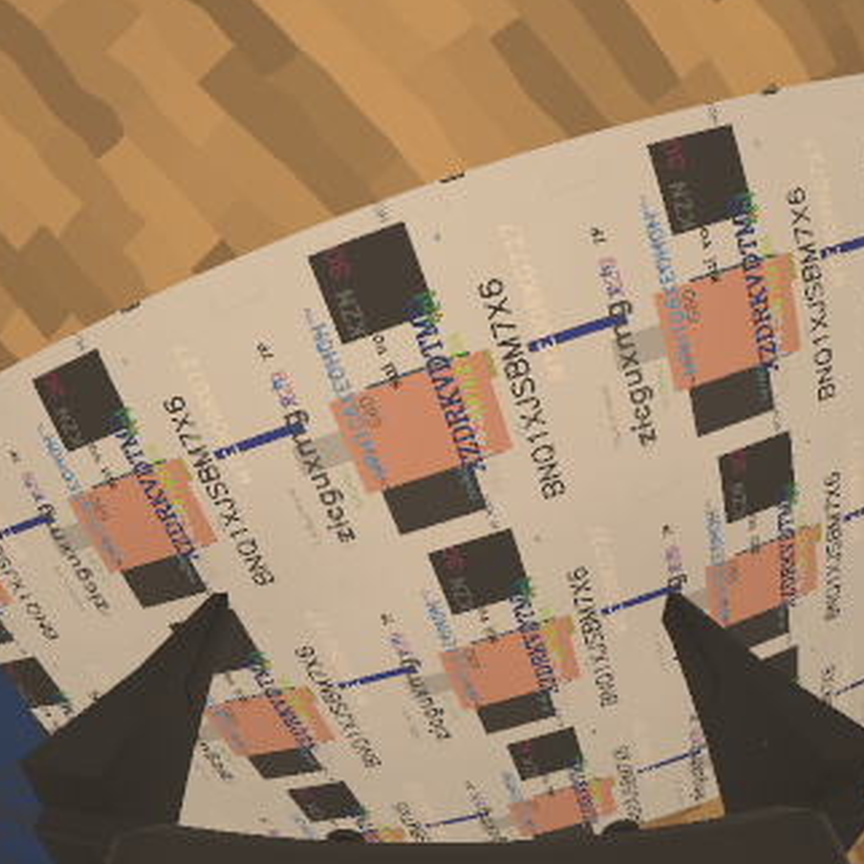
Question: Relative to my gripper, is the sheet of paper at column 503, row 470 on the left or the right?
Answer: right

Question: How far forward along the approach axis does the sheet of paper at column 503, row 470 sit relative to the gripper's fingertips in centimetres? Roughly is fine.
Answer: 1 cm

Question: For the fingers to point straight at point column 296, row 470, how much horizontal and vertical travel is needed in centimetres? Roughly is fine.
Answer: left: 3 cm, up: 3 cm

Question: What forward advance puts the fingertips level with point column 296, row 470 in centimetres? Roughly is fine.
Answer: 1 cm

